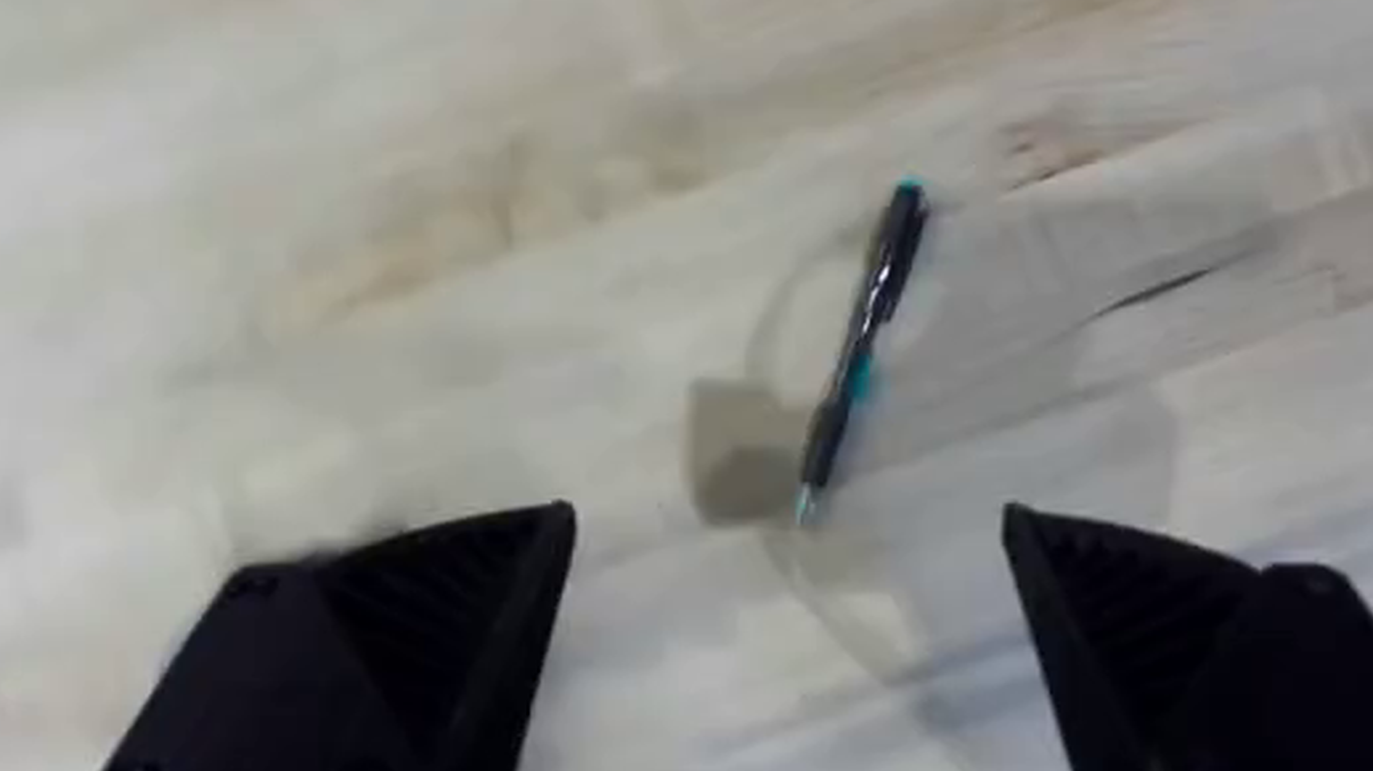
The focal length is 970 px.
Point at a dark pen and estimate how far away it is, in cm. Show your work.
Pixel: (860, 359)
Endpoints: (802, 519), (916, 182)
Size in the image = √((916 - 802)² + (519 - 182)²) = 356 px
Physical size ≈ 14.4 cm
Depth = focal length · physical size / size in the image = 970 · 14.4 / 356 = 39.2 cm
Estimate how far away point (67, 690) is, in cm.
42.9
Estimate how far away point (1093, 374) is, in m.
0.40
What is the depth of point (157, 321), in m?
0.41
